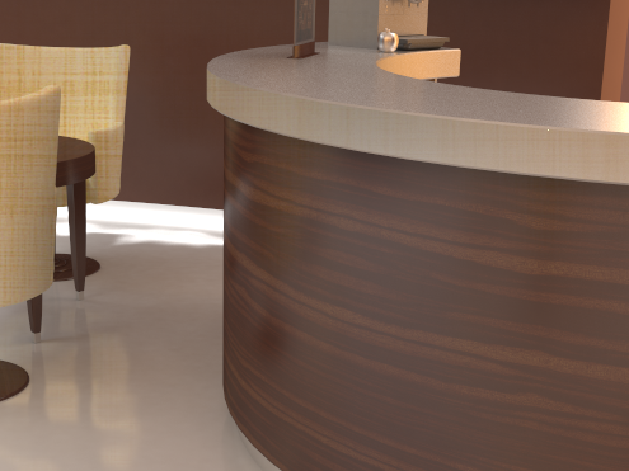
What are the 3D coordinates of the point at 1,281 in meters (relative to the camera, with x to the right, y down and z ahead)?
(-0.96, 0.14, 3.44)

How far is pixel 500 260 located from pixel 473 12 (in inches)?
122

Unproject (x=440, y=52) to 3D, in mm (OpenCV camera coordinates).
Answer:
(450, -654, 4108)

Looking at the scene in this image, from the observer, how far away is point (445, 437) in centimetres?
253

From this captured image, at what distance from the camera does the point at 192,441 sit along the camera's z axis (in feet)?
11.1

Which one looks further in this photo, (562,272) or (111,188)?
(111,188)

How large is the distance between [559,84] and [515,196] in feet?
9.53

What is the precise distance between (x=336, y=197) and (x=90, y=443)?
122cm

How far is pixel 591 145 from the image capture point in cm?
219

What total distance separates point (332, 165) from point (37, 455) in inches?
51.7

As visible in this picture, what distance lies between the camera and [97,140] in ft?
16.0

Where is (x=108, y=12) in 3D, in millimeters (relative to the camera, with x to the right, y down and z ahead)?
(-1091, -1181, 6023)

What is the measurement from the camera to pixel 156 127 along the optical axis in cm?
610

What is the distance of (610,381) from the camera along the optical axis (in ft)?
7.62

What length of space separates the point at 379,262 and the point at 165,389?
1447mm

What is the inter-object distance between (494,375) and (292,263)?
64 centimetres

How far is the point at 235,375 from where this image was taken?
3.26m

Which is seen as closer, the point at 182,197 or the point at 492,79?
the point at 492,79

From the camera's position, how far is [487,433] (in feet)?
8.10

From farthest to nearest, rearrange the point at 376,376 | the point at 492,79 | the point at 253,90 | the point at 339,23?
the point at 492,79
the point at 339,23
the point at 253,90
the point at 376,376

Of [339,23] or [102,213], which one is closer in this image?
[339,23]

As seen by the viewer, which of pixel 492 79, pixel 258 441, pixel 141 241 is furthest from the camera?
pixel 141 241

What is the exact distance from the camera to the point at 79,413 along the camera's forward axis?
3555 mm
